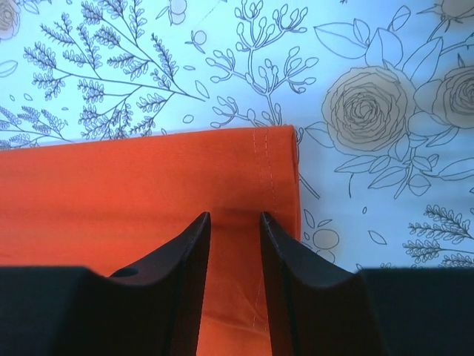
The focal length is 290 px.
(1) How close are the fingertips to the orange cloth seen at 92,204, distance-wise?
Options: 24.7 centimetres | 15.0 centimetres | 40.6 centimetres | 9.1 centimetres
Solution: 9.1 centimetres
